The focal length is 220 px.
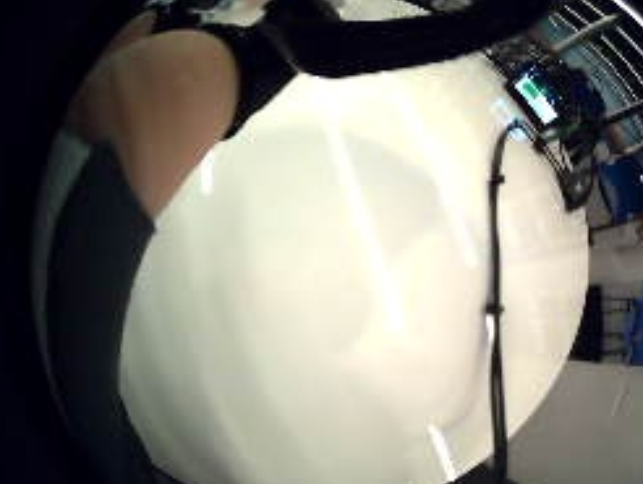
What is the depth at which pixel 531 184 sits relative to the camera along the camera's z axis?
0.19m

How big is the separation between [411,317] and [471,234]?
0.306 feet

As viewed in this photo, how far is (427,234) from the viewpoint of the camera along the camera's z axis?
14.8 cm

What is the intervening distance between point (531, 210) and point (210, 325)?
34.7 centimetres

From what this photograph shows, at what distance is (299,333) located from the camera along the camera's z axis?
0.12 meters

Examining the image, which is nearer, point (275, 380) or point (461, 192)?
point (275, 380)

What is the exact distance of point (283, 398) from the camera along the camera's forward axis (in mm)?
111

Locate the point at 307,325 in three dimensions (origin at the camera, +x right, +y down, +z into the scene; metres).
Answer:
(-0.010, 0.051, 0.126)

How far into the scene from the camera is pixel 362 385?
0.12 metres

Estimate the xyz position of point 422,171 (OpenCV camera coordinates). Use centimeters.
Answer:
(8.3, -6.2, 16.2)

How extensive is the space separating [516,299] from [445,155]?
16.1cm

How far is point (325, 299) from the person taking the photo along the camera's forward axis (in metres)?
0.13

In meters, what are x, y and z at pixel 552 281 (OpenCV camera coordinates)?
(0.279, 0.047, 0.150)

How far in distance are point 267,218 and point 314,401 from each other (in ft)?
0.40

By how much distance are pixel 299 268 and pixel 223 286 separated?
52mm

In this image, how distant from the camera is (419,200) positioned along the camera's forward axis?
15.5 cm

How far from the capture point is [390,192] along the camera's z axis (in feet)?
0.50

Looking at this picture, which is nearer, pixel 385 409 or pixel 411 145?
pixel 385 409

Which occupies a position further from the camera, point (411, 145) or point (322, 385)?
point (411, 145)

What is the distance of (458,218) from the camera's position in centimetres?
15.5

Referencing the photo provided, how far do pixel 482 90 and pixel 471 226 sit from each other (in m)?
0.30
